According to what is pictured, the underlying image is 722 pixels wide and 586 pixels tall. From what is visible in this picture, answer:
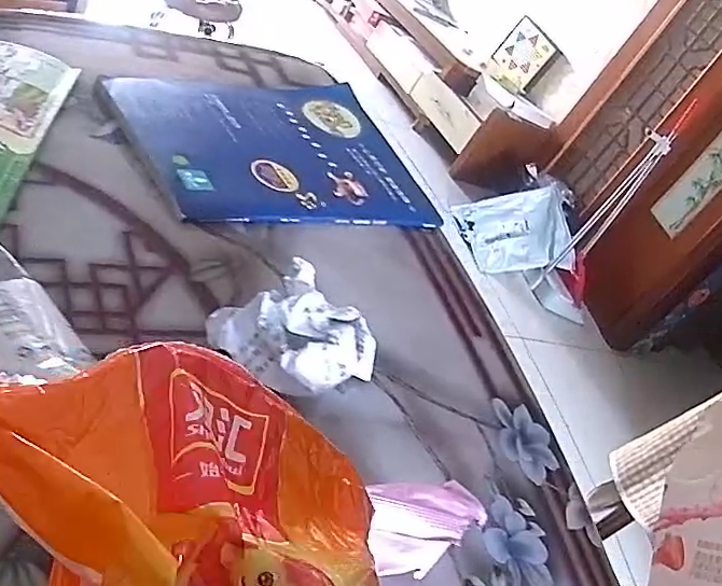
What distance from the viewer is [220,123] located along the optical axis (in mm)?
515

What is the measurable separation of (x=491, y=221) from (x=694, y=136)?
859 millimetres

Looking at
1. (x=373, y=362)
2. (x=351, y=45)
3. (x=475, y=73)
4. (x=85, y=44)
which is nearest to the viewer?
(x=373, y=362)

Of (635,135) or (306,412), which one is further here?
(635,135)

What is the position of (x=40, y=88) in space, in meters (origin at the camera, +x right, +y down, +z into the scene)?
(-0.226, -0.167, 0.445)

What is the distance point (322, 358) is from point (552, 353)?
1.96m

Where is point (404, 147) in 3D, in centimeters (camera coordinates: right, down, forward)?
(19.5, -60.9, 271.6)

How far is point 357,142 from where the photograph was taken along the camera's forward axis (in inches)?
23.86

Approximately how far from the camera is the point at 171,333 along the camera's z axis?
1.140 ft

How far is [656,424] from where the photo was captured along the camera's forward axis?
2.30m

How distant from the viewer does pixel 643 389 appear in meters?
2.42

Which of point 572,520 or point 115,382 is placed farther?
point 572,520

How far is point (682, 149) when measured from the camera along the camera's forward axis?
7.246ft

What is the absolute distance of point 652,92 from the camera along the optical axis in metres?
2.34

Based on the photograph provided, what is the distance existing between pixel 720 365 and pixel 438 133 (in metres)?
1.76

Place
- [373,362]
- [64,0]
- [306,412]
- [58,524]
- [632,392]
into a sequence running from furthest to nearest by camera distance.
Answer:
1. [632,392]
2. [64,0]
3. [373,362]
4. [306,412]
5. [58,524]

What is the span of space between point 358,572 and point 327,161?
468 millimetres

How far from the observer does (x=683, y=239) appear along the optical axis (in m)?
2.26

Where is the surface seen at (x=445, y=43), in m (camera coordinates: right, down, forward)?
(0.415, -1.136, 2.842)

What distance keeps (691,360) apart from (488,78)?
155.5cm

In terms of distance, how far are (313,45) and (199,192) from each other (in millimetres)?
2938

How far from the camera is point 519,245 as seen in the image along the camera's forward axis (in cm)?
238.1

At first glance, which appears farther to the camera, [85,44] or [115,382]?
[85,44]
